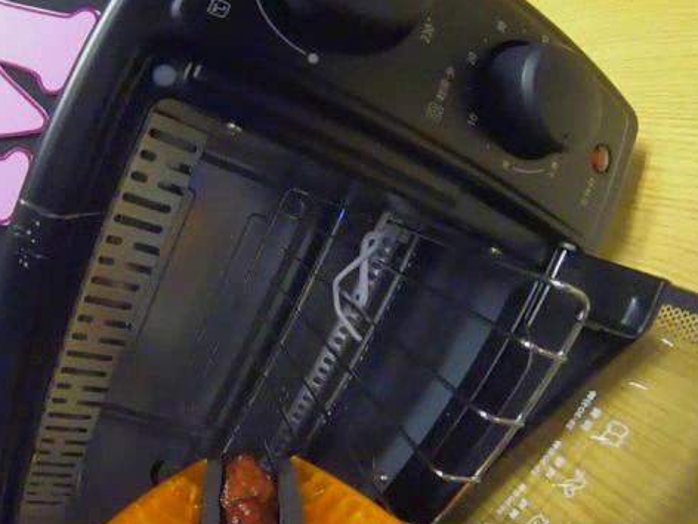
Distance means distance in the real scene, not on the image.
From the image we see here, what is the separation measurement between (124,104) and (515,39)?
0.357 feet

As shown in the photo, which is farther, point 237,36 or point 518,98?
point 518,98

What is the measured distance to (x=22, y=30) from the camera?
517mm

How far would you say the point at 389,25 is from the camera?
9.7 centimetres

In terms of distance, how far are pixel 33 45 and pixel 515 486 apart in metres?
0.78

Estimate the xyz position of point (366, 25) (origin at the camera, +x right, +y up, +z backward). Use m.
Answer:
(0.006, 0.059, -0.096)

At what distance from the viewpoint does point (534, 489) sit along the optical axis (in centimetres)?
14.7

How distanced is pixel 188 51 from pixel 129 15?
1.7 centimetres

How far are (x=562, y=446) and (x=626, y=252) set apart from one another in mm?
86

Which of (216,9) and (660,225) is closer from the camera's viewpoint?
(216,9)

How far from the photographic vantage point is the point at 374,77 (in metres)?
0.11

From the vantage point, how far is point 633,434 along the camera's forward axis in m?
0.13

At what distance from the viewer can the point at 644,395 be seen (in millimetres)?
130

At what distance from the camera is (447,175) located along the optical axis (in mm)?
127

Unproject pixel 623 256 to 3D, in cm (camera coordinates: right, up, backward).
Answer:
(11.1, 0.3, -17.1)

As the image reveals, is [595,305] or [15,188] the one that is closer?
[595,305]

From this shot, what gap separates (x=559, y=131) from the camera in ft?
0.39
